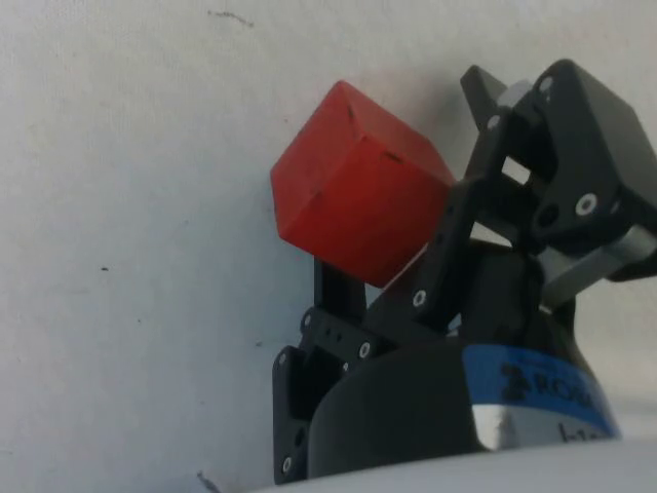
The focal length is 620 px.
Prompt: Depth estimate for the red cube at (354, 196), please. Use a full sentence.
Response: The z-distance from the camera to the red cube at (354, 196) is 8.4 inches.

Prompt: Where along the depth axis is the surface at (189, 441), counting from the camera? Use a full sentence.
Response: Seen from the camera, the surface at (189, 441) lies at a depth of 13.7 inches.

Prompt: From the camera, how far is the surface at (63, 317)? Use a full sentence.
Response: The camera is separated from the surface at (63, 317) by 11.3 inches.

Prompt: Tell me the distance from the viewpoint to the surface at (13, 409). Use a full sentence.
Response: In this image, the depth of the surface at (13, 409) is roughly 12.4 inches.

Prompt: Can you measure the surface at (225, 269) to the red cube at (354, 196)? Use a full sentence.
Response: In the real scene, the surface at (225, 269) and the red cube at (354, 196) are separated by 3.7 inches, point to point.

